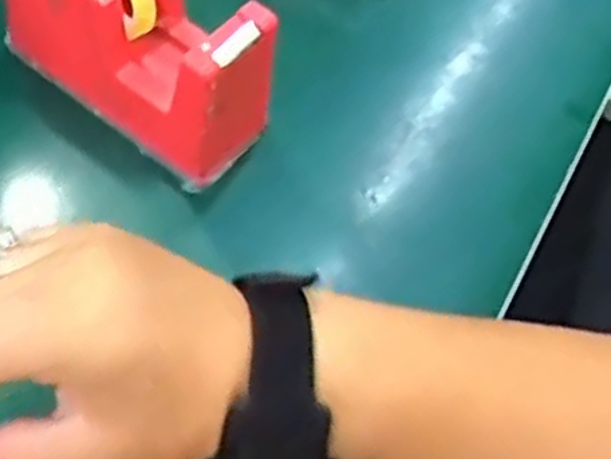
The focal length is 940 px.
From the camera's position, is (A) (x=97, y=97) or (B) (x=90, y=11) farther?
(A) (x=97, y=97)

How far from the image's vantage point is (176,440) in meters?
0.282

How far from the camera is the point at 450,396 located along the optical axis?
0.344m

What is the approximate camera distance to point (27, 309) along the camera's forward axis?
0.259m

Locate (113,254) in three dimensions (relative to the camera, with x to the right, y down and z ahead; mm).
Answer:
(-59, 8, 287)

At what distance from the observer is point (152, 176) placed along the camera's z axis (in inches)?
16.96

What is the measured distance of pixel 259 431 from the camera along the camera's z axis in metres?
0.355

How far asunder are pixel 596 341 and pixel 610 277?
1.186 ft

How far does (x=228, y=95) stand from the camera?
16.01 inches

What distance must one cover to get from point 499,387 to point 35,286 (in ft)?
0.557

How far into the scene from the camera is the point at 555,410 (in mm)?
343

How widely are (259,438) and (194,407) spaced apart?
0.084 metres

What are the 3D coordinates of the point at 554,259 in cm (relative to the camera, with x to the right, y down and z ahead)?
(18.3, 2.2, 71.4)

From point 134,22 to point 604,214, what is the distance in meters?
0.399

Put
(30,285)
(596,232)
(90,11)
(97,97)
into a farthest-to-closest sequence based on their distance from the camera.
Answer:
(596,232), (97,97), (90,11), (30,285)

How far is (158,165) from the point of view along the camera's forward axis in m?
0.432

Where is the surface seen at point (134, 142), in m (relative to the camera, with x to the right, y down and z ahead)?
(-0.081, -0.041, 0.441)

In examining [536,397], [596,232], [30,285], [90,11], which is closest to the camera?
[30,285]

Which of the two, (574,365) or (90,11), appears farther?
(90,11)

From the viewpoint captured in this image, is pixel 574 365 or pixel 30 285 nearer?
pixel 30 285

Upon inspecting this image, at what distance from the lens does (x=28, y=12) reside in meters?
0.428

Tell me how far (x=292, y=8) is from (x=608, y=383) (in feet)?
0.923
